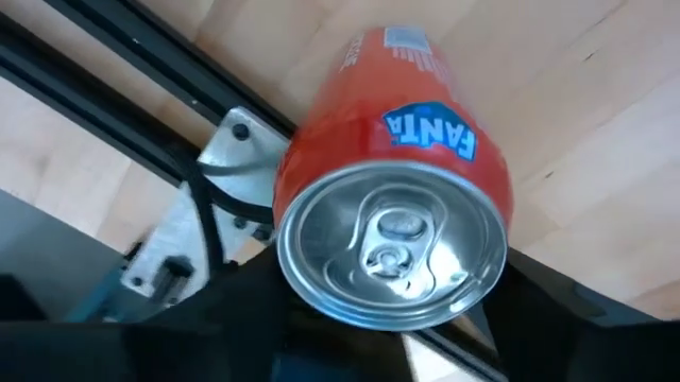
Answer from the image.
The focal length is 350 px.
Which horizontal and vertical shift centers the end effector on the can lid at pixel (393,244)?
0cm to the right, 2cm up

